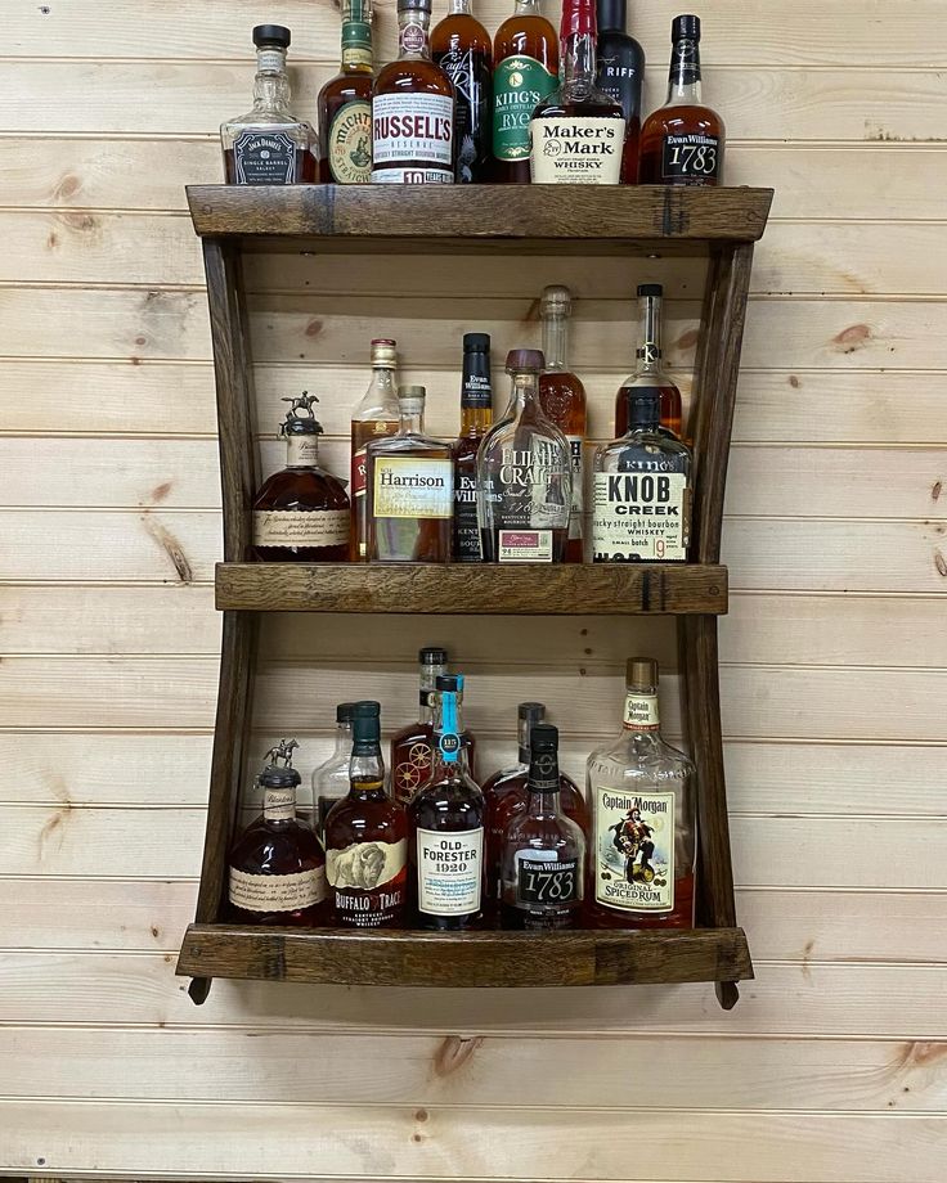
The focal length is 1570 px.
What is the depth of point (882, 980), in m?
2.117
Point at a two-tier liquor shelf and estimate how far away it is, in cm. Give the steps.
Location: (474, 584)
Edges: (467, 983), (487, 192)
Apparent span = sqrt((487 - 467)^2 + (983 - 192)^2) = 791 px
Physical span: about 95.8 cm
Distance = focal length * physical span / apparent span = 1570 * 95.8 / 791 = 190.1 cm
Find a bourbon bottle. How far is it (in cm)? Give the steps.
Location: (683, 121)
Edges: (681, 184), (687, 16)
Apparent span = sqrt((687 - 681)^2 + (184 - 16)^2) = 168 px
Physical span: about 20.6 cm
Distance = focal length * physical span / apparent span = 1570 * 20.6 / 168 = 192.5 cm
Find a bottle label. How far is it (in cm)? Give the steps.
Location: (634, 850)
Edges: (628, 791), (640, 911)
Apparent span = sqrt((640 - 628)^2 + (911 - 791)^2) = 121 px
Physical span: about 14.8 cm
Distance = focal length * physical span / apparent span = 1570 * 14.8 / 121 = 192.0 cm
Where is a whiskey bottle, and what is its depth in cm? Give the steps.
Location: (565, 401)
Edges: (552, 286), (580, 561)
Apparent span = sqrt((580 - 552)^2 + (561 - 286)^2) = 276 px
Physical span: about 35.4 cm
Distance = focal length * physical span / apparent span = 1570 * 35.4 / 276 = 201.4 cm
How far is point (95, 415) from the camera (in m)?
2.090
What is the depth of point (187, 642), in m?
2.103
